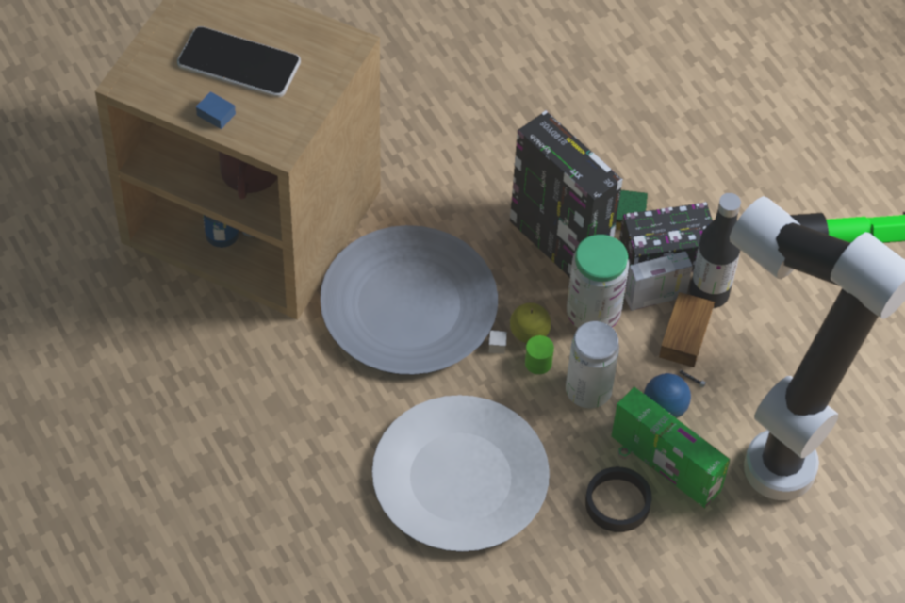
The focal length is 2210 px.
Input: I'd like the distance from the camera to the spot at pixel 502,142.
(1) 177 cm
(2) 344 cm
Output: (2) 344 cm
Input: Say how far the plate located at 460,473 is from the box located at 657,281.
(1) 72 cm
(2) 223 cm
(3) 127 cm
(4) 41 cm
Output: (4) 41 cm
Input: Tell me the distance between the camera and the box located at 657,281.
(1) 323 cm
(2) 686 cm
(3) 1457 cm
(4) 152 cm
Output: (1) 323 cm
